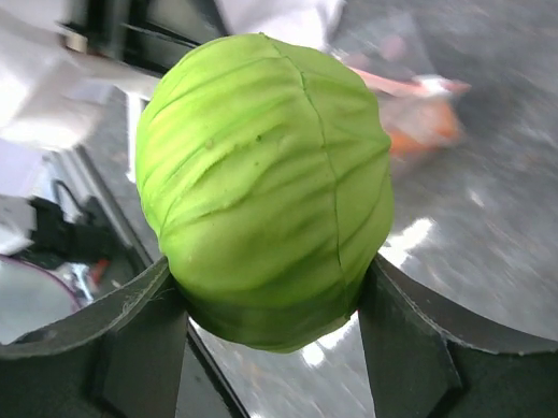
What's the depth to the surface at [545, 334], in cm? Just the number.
32.6

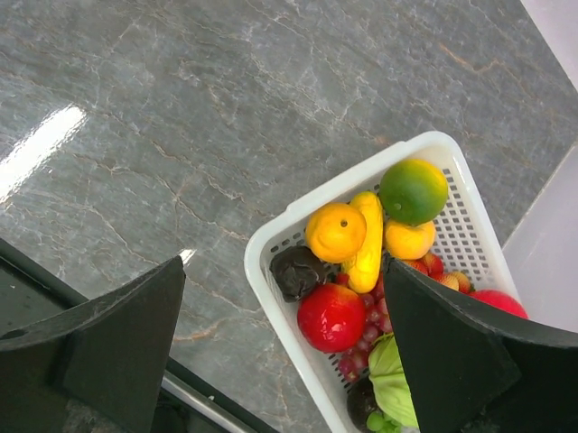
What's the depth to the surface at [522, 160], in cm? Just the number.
54.9

